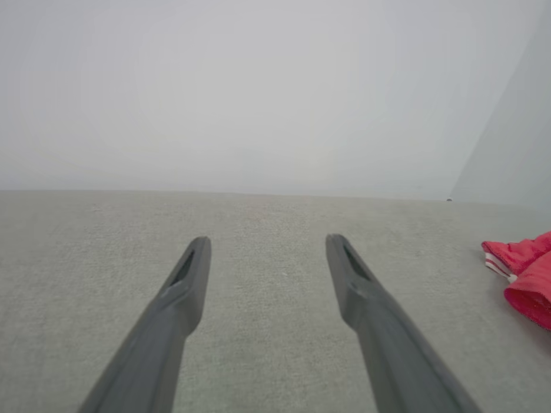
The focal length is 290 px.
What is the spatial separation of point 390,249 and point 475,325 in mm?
100

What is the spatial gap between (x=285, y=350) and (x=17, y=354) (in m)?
0.163

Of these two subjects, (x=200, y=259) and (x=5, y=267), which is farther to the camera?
(x=5, y=267)

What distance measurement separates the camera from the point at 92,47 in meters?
0.388

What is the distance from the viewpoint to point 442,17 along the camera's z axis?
0.506 meters

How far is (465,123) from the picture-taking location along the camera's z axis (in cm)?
64.9

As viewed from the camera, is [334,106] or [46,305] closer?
[46,305]

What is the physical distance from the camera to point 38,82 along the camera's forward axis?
1.284 ft

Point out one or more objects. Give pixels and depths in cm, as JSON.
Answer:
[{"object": "wall", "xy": [189, 84], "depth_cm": 44.9}]

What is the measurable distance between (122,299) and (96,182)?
0.351 m

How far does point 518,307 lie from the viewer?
26.2cm

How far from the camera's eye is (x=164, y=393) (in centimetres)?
6.1

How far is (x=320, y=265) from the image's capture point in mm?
274

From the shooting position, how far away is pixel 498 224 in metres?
0.439

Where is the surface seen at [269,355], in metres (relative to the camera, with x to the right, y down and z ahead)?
(-0.004, 0.097, 0.192)

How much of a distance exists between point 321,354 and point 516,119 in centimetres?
74.9

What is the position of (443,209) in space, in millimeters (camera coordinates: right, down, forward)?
(258, 4, 448)

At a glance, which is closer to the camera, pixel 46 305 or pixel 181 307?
pixel 181 307
